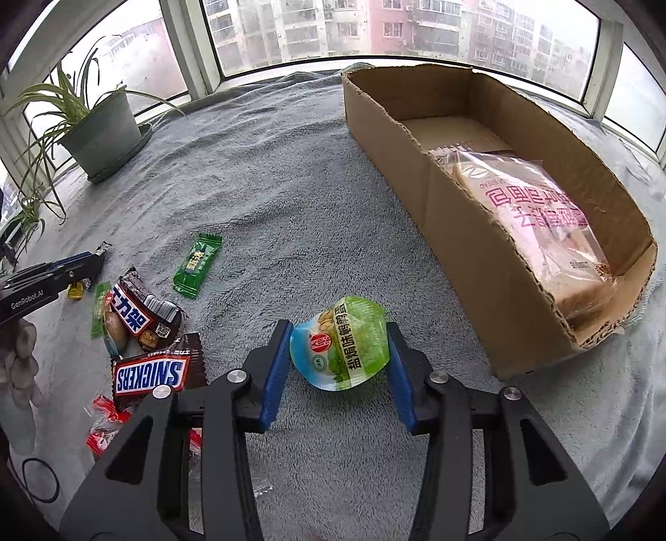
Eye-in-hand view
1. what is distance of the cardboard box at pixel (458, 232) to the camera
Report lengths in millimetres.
107 mm
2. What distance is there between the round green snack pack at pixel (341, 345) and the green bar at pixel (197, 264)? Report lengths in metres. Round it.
0.11 m
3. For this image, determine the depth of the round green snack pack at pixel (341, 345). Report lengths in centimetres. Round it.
10 cm
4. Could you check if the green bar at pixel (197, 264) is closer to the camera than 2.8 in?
no
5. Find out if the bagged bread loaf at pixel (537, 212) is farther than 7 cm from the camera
yes
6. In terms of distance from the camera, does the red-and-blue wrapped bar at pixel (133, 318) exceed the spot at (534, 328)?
yes
